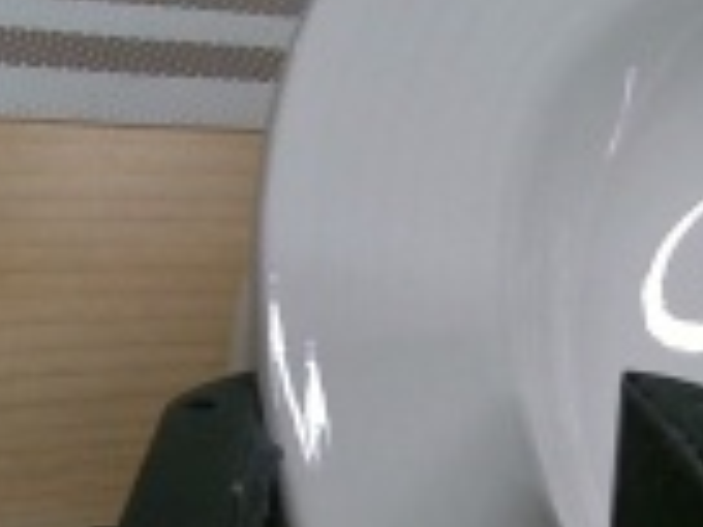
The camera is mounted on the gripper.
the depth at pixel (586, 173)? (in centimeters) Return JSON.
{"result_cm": 14.7}
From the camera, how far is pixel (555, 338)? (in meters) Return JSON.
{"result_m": 0.135}
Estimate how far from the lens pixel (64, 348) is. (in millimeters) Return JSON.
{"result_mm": 172}
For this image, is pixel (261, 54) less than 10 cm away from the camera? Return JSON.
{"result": false}
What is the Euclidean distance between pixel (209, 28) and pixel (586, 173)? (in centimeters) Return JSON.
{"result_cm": 11.5}
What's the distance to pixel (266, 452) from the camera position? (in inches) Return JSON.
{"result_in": 3.5}
